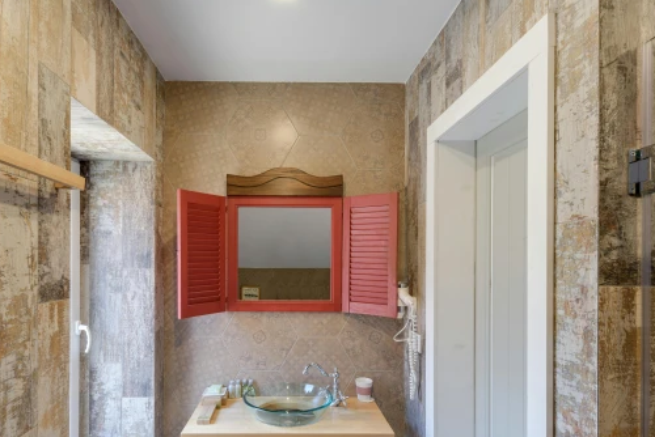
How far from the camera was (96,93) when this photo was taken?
5.08ft

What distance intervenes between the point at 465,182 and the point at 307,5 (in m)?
1.00

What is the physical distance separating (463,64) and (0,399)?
1.83 metres

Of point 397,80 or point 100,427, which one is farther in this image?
point 397,80

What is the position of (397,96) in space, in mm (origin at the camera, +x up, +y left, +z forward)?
(682, -384, 2638)

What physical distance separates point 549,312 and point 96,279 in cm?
197

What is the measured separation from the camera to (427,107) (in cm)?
222

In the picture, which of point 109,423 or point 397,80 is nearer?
point 109,423

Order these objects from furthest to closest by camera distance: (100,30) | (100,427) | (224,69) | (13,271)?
(224,69) > (100,427) > (100,30) > (13,271)

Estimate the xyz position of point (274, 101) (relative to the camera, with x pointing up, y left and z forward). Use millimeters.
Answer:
(651, 311, 2546)

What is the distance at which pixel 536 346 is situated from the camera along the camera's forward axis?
3.71 ft

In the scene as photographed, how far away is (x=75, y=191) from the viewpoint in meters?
2.08

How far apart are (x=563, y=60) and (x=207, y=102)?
1868mm

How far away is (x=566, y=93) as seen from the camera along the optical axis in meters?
1.11

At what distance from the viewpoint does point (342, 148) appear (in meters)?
2.57

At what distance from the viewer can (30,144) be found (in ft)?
3.64

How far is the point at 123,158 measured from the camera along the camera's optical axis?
2.16 metres

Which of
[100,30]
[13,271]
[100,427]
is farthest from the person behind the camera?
[100,427]

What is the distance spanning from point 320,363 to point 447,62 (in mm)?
1624

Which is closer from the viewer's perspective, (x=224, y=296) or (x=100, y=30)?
(x=100, y=30)

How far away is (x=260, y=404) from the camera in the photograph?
2208 mm

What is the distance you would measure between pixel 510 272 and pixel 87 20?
72.0 inches

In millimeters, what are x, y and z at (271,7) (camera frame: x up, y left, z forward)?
(813, 226, 1789)
